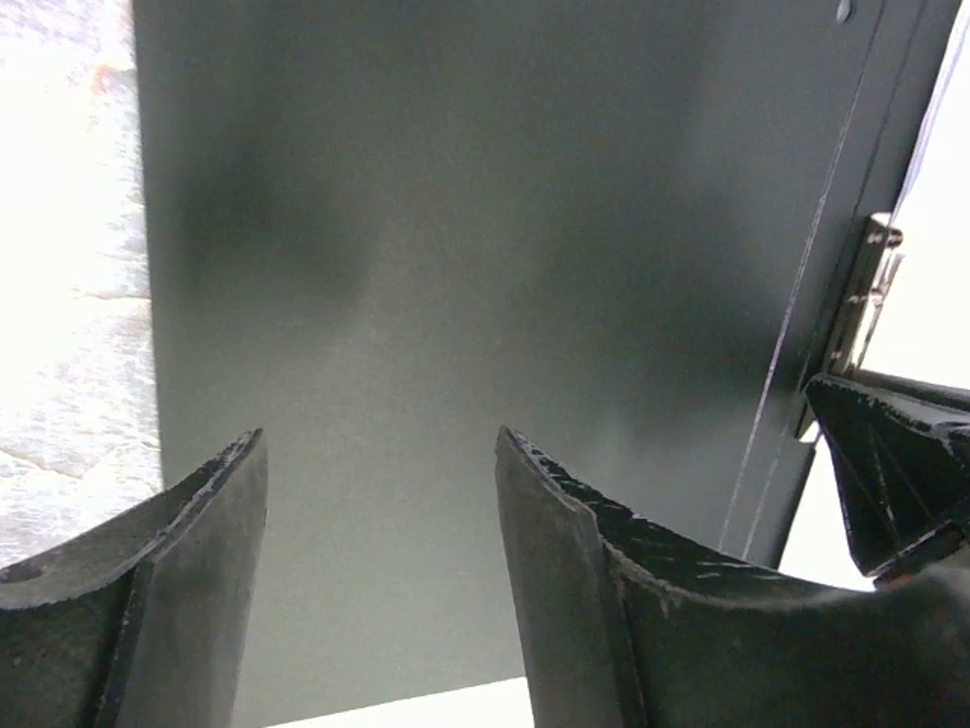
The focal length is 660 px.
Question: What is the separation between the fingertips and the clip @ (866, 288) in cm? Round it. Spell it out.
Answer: twenty-three centimetres

